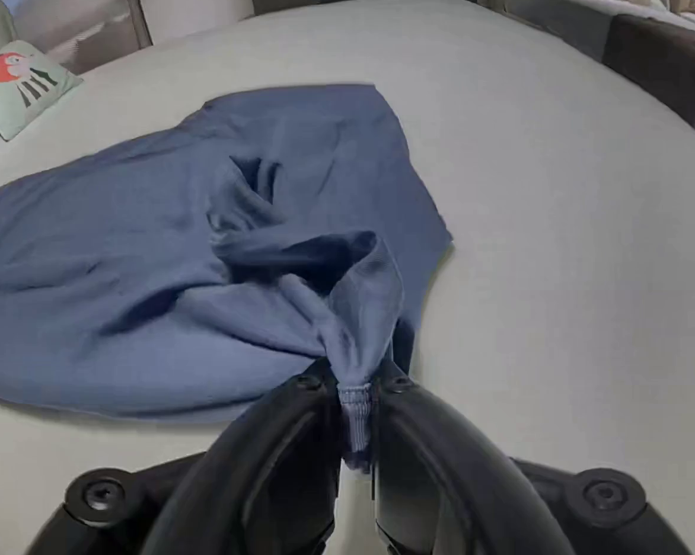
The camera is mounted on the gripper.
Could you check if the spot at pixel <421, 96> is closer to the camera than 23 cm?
no

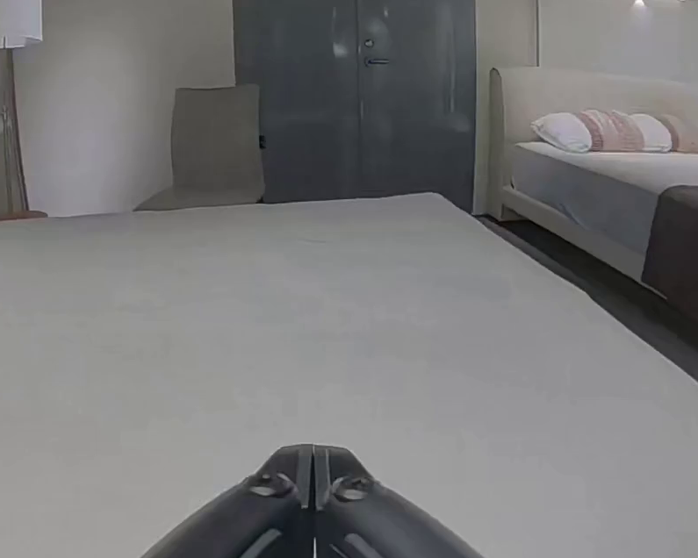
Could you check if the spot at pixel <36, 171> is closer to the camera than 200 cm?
no

